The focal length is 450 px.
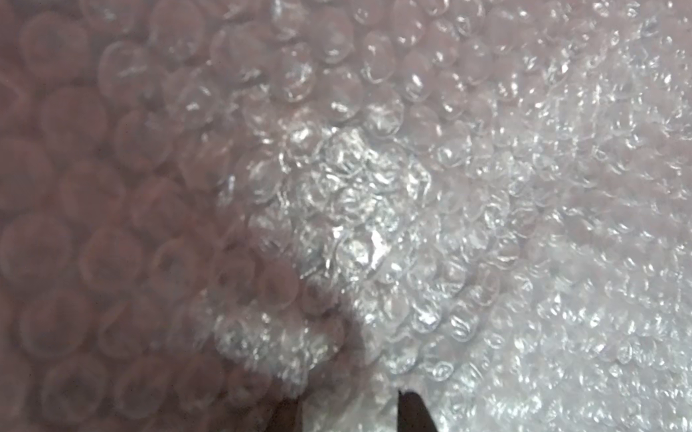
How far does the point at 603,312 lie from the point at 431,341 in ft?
0.22

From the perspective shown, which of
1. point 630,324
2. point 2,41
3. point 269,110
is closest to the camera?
point 2,41

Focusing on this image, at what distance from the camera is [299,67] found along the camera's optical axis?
0.09 m

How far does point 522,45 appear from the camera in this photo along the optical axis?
0.391 feet

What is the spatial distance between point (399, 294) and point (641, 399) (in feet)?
0.37

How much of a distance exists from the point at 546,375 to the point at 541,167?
5.9 centimetres

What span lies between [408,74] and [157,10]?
0.06 m

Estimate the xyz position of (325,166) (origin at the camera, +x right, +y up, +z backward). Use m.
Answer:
(-0.005, 0.010, -0.098)

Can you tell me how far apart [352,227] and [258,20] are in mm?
47

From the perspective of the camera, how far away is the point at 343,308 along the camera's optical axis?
10.5 centimetres

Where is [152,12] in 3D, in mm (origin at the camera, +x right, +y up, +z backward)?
(-35, 35, -78)

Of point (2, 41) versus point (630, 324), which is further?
point (630, 324)

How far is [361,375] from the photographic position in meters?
0.11

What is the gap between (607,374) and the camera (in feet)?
0.50

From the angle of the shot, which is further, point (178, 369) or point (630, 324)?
point (630, 324)

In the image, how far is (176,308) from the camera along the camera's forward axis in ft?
0.28

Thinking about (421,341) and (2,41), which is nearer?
(2,41)

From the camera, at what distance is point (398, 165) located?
0.11m

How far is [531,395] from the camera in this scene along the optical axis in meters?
0.14

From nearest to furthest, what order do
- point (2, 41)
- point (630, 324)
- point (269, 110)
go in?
1. point (2, 41)
2. point (269, 110)
3. point (630, 324)

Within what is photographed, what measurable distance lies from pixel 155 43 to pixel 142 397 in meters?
0.06

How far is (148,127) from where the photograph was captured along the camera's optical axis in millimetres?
80

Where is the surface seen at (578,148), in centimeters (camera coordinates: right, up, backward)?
(7.1, 2.0, -13.4)
